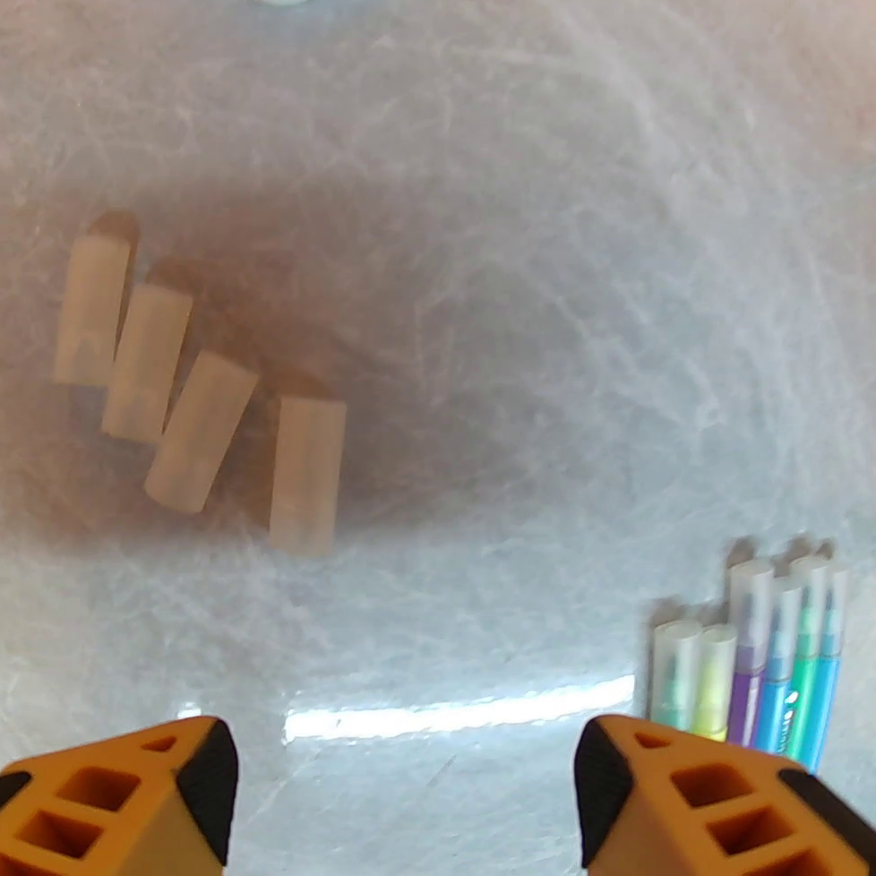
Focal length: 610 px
1. Rotate the picture 90 degrees clockwise: which edge, top or bottom, is the translucent pen cap located at column 786, row 588 now closer to?
bottom
2. For someone standing behind the camera and looking the same way, is the translucent pen cap located at column 786, row 588 to their left or right?
right
